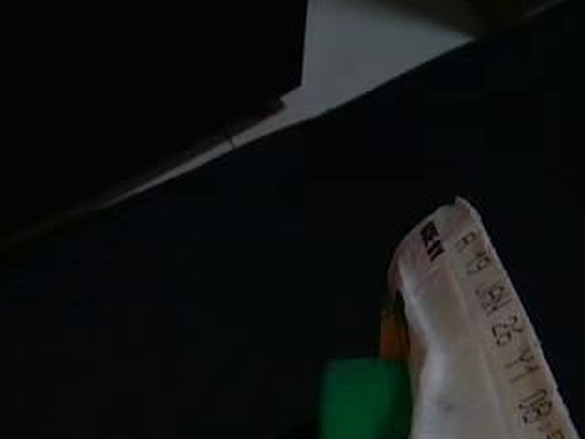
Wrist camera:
Which is farther from the spot the photo was taken from, the surface at (481, 365) or the surface at (138, 270)?
the surface at (138, 270)
What's the depth to the surface at (346, 400)?
approx. 9.7 cm
For this image, determine the depth of the surface at (71, 348).
approx. 69.0 cm
Quick one: depth of the surface at (195, 304)?
approx. 71.0 cm
